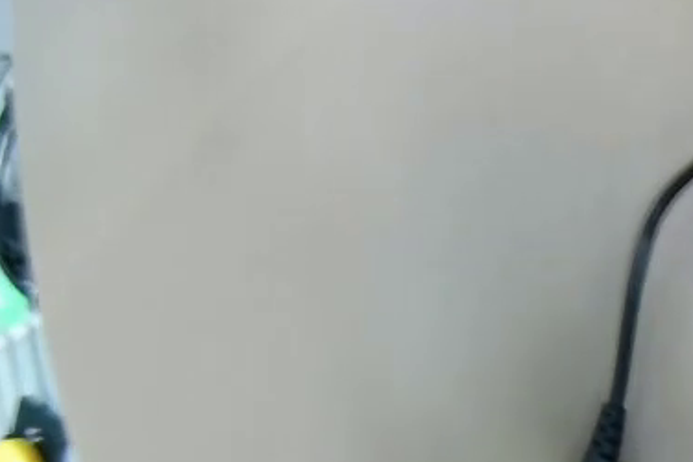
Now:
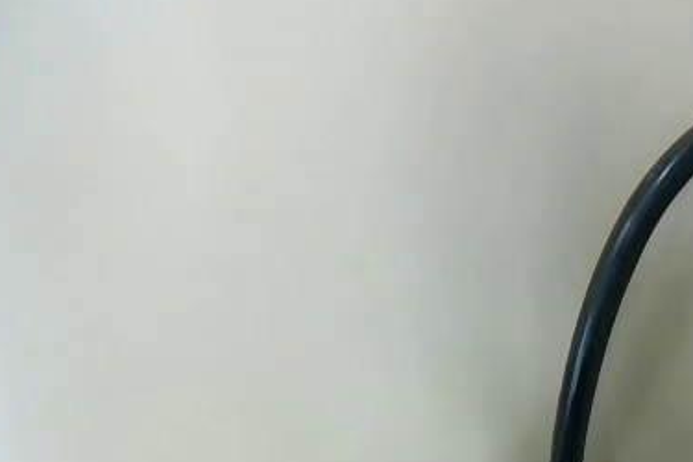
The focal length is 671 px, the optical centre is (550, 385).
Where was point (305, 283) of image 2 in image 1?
[473, 298]
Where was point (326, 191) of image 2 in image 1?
[480, 248]
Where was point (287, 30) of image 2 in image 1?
[445, 165]
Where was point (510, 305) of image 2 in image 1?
[586, 295]
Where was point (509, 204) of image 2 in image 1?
[578, 244]
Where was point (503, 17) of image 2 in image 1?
[561, 152]
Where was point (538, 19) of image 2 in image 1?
[578, 151]
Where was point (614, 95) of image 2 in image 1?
[621, 184]
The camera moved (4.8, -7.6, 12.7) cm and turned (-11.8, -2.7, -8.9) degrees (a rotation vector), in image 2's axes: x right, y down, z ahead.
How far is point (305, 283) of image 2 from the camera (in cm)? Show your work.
Same point in image 1: (473, 298)
Lens distortion: too large to triangulate
Estimated depth ≈ 15.1 cm
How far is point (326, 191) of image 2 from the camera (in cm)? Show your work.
Same point in image 1: (480, 248)
Lens distortion: too large to triangulate
Estimated depth ≈ 14.4 cm
